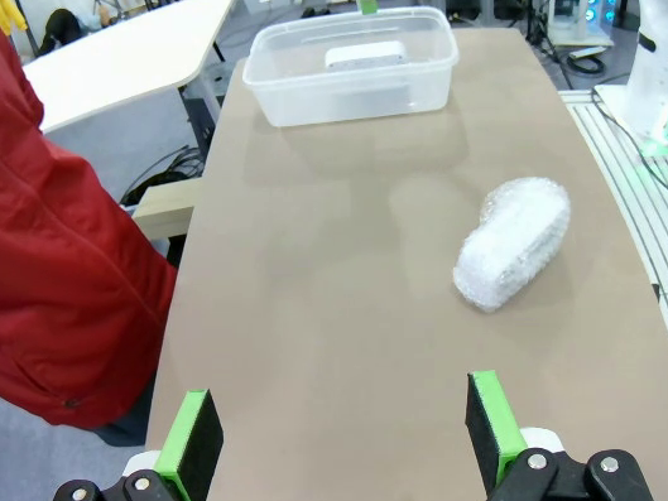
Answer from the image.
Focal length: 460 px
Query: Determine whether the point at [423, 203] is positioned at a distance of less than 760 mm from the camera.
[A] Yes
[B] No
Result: [A]
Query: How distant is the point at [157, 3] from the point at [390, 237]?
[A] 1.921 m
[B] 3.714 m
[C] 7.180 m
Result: [B]
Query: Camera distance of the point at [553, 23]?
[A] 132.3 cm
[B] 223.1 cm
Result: [B]
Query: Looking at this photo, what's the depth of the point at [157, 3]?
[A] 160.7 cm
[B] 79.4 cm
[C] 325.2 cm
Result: [C]
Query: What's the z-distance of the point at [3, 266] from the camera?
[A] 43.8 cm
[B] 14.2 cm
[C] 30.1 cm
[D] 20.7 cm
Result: [A]
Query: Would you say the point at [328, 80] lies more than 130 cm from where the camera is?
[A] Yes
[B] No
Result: [B]
